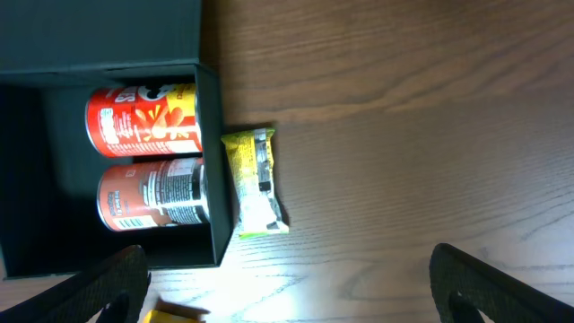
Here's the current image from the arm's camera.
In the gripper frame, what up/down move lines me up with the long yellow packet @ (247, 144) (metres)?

down 0.041

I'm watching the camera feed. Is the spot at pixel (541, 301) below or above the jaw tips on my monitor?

below

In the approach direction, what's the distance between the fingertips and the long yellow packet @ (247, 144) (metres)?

0.215

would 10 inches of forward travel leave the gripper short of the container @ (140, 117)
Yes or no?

no

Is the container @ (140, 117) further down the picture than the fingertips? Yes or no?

no

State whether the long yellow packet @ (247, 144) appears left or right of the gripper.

left

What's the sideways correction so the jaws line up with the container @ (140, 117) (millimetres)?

left 127

